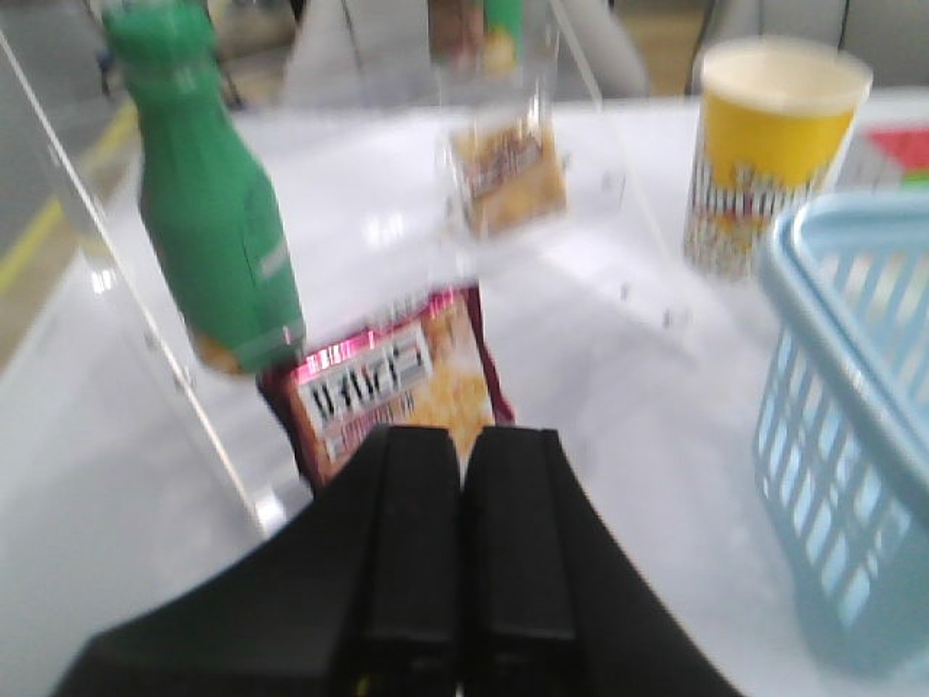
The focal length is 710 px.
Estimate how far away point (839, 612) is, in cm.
36.9
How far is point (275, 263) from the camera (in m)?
0.378
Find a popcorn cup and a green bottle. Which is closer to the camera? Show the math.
Popcorn cup: at (781, 98), depth ≈ 54.8 cm
Green bottle: at (208, 204), depth ≈ 33.8 cm
Comparison: 33.8 < 54.8
Closer: green bottle
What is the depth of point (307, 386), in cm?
37.9
